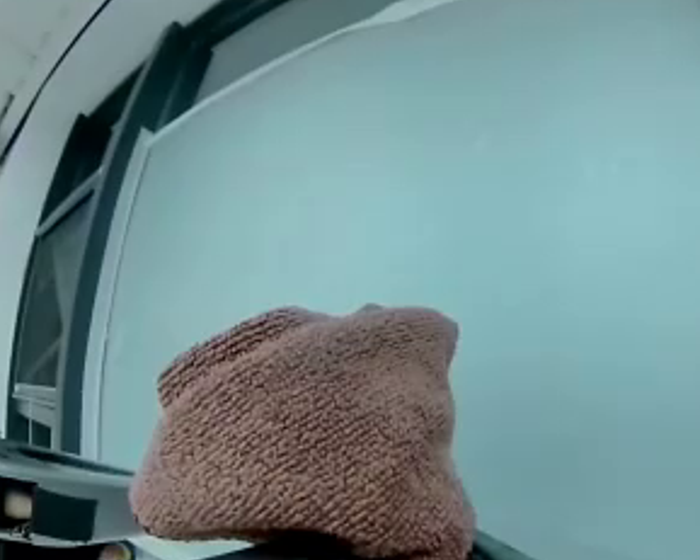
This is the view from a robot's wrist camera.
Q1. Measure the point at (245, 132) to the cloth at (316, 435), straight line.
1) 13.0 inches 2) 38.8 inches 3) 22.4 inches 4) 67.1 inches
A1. 2)

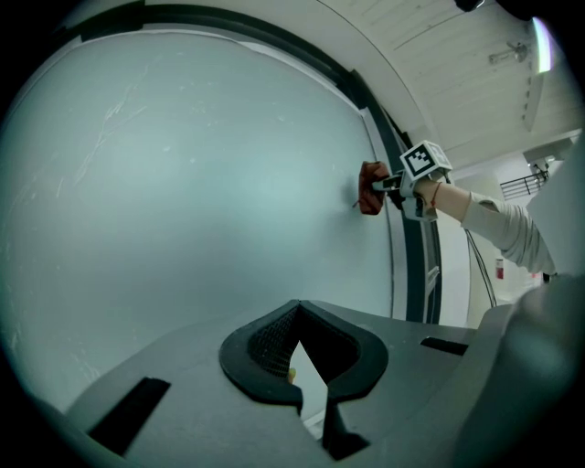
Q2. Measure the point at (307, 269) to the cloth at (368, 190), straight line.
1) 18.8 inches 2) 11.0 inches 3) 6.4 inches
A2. 2)

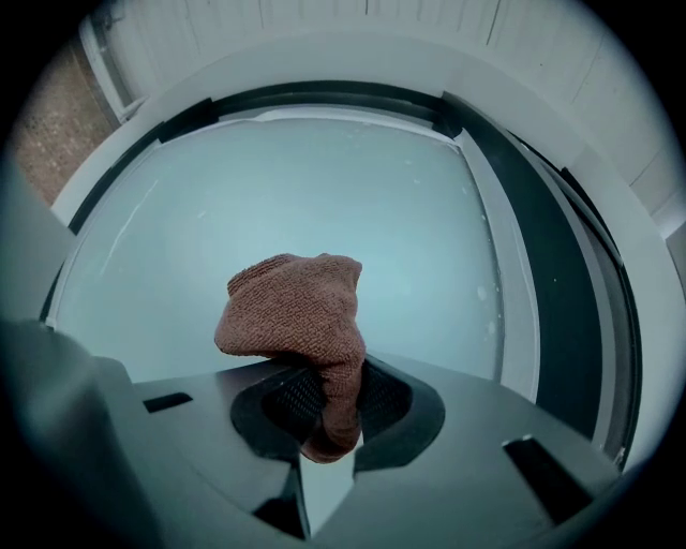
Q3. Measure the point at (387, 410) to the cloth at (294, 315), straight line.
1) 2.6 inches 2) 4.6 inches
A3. 1)

